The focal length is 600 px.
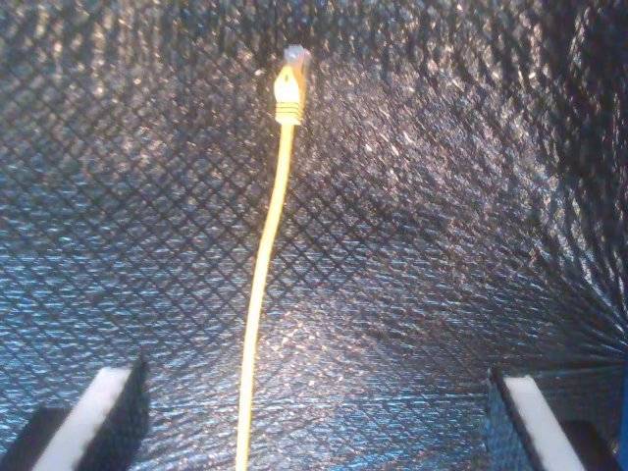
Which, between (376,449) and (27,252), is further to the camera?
(376,449)

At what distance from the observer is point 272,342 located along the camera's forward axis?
308 mm

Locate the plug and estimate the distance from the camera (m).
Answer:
(294, 59), 0.294 m

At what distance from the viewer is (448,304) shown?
0.318 metres

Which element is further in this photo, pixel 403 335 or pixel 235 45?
pixel 403 335

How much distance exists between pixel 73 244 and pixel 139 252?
3.2cm

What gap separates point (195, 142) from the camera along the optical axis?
0.295 m

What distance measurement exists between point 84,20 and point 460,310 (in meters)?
0.235

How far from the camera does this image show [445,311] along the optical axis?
1.042ft

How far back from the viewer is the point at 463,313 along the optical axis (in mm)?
319

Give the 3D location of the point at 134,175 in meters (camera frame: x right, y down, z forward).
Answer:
(-0.091, -0.028, 0.293)

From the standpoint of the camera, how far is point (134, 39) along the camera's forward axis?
285mm

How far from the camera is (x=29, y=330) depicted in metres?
0.295

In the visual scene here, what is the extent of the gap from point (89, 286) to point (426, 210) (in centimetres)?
17.3

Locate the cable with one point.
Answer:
(264, 256)

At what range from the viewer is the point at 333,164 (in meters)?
0.303

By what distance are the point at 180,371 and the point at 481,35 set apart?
0.746ft

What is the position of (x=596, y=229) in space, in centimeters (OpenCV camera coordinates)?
(14.7, -0.2, 32.3)
